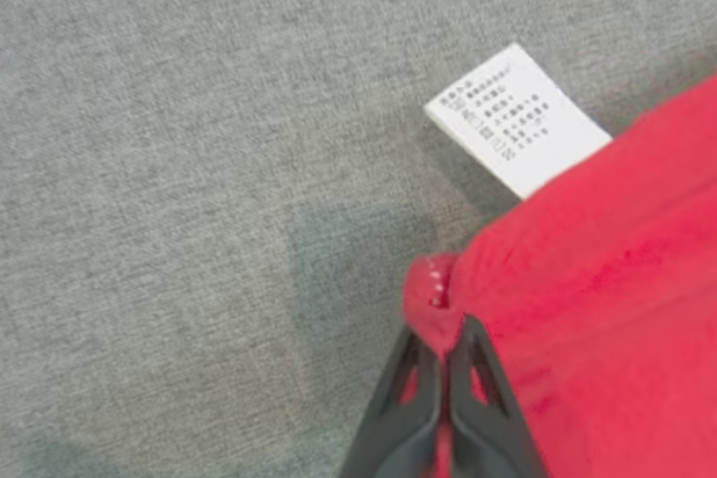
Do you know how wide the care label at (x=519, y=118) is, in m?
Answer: 0.031 metres
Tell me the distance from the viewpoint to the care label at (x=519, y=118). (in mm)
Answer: 126 millimetres
